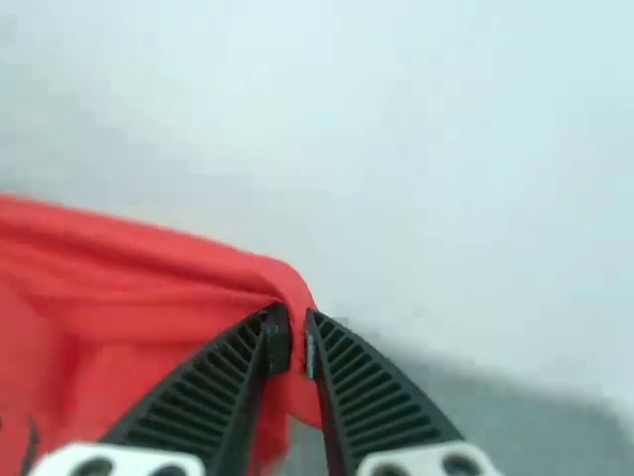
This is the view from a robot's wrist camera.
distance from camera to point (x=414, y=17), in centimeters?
Approximately 29.7 cm.
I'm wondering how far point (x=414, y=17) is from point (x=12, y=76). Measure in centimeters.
Looks like 26.6 cm.
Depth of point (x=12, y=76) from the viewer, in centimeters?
Depth: 28.9 cm.
